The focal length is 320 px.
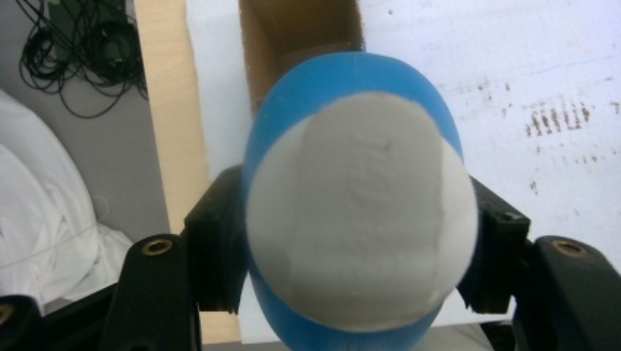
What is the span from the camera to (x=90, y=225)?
46.49 inches

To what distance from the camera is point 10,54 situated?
1.261 m

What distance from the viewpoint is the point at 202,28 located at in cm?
45.2

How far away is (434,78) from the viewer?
40.3cm

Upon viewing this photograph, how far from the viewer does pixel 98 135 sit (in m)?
1.212

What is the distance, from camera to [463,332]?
53.8cm

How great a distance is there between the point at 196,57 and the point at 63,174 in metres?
1.093

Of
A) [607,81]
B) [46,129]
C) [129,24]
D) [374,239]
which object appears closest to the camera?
[374,239]

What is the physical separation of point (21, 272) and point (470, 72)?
4.918ft

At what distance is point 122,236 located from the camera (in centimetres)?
119.8

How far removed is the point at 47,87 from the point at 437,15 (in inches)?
57.88

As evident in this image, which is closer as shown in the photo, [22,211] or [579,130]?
[579,130]

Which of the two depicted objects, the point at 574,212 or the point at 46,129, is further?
the point at 46,129

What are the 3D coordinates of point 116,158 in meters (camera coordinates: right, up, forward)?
(-0.741, 0.066, 1.201)

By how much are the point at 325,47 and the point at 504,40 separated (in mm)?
222

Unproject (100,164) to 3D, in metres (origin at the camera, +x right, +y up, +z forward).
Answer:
(-0.811, 0.044, 1.212)

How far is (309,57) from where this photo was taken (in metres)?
0.415
